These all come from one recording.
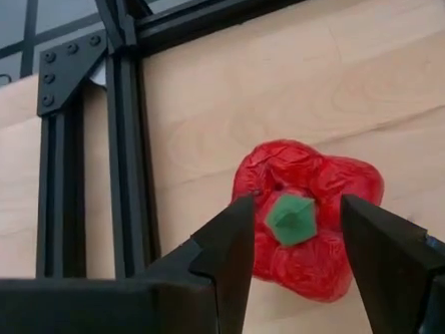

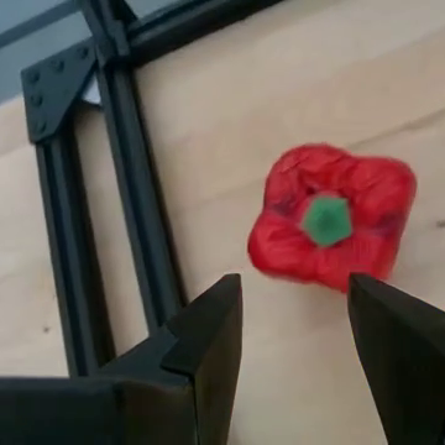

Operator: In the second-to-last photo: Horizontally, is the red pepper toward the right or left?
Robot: right
